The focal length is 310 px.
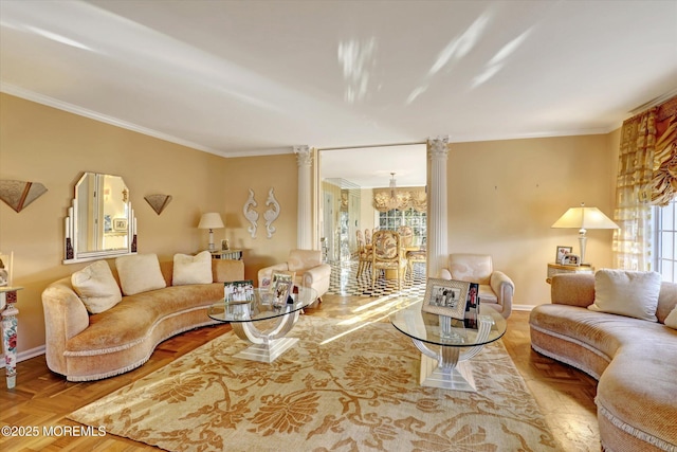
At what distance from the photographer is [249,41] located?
6.88ft

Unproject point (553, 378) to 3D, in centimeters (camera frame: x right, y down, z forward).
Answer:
(172, 122, 246)

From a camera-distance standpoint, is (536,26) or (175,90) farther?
(175,90)

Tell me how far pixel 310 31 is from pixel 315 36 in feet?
0.21

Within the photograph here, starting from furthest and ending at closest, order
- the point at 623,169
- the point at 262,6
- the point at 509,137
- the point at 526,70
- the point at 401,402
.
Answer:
the point at 509,137, the point at 623,169, the point at 526,70, the point at 401,402, the point at 262,6

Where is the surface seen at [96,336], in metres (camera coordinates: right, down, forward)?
(-1.91, 0.87, 2.42)

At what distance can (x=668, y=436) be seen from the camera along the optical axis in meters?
1.38

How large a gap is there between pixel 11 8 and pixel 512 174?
513cm

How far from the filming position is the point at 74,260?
327 cm

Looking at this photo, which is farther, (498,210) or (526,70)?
(498,210)

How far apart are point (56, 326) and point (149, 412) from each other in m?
1.15

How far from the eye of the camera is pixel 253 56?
90.2 inches

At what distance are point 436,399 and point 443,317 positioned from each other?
586 millimetres

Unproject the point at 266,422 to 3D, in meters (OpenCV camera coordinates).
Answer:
(-0.45, 1.22, 1.90)

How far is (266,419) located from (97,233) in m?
3.01

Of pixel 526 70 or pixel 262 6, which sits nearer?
pixel 262 6

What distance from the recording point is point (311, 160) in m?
5.10

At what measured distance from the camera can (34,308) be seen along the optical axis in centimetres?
294

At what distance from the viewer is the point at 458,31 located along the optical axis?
1994 millimetres

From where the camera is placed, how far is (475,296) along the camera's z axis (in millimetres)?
2406

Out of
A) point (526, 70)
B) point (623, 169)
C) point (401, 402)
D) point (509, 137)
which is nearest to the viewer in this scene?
point (401, 402)

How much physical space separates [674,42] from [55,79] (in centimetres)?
478

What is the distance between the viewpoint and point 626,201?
3.48 m
